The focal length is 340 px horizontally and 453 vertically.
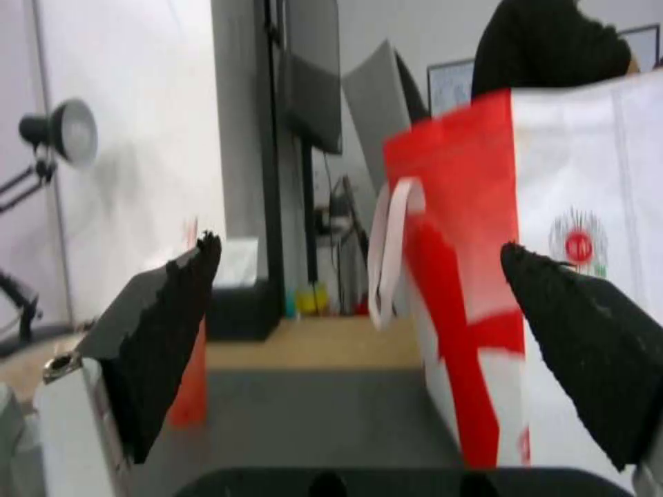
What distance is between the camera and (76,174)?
983 millimetres

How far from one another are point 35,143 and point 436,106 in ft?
7.982

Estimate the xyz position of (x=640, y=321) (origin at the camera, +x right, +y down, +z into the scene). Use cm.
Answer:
(7.3, 1.3, 7.8)

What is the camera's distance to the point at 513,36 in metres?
1.057

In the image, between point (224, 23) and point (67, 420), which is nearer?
point (67, 420)

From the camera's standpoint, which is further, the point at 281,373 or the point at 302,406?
the point at 281,373

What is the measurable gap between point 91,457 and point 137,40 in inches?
42.68

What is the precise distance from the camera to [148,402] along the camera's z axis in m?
0.080

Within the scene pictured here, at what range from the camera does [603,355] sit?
80mm

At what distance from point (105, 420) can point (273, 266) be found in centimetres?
98.1

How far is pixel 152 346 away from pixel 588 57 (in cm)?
122.3

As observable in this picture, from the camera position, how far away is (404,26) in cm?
292.2

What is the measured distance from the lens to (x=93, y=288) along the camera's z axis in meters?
1.007

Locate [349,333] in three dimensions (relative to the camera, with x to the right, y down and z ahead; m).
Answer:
(0.038, 0.149, 0.769)

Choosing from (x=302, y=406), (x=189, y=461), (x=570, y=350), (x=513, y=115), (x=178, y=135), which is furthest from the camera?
(x=178, y=135)

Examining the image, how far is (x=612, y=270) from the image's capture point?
0.238 meters

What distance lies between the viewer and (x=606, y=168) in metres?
0.240

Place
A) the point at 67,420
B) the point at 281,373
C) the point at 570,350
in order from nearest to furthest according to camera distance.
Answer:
the point at 67,420 → the point at 570,350 → the point at 281,373

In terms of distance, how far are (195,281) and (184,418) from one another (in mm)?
451

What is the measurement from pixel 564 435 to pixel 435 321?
0.116 metres

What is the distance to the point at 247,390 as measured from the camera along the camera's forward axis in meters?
0.582

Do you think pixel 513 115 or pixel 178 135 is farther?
pixel 178 135

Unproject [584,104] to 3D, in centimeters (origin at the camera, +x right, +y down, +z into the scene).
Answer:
(18.4, -7.8, 24.2)
